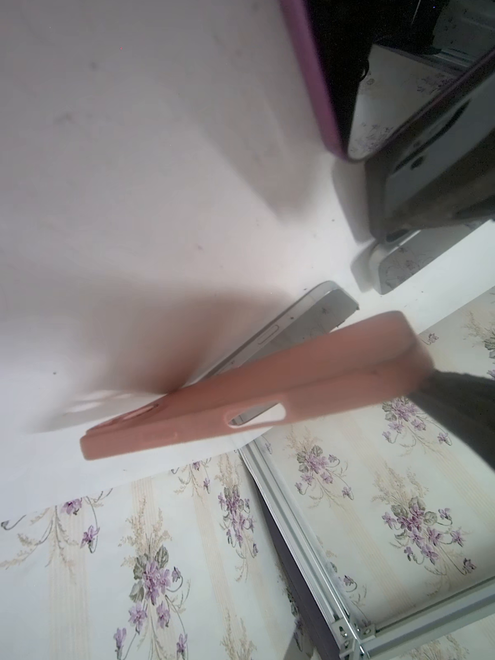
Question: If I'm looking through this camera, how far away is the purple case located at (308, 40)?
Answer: The purple case located at (308, 40) sits about 2.2 inches away.

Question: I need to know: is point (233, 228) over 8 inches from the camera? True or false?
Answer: False.

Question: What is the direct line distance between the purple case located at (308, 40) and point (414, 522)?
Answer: I get 29.2 inches.

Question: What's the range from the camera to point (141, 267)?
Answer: That's 3.7 inches.

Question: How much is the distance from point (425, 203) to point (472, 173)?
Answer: Estimated: 0.6 inches.

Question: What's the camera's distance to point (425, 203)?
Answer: It's about 2.9 inches away.

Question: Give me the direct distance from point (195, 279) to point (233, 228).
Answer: My estimate is 1.0 inches.

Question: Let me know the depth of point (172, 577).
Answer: Depth: 16.3 inches.

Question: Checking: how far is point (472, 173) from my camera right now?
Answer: Roughly 2.3 inches from the viewpoint.

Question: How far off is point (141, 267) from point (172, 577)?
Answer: roughly 19.1 inches

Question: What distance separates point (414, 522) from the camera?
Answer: Maybe 22.8 inches.

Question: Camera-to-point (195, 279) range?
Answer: Point (195, 279) sits about 4.4 inches away.

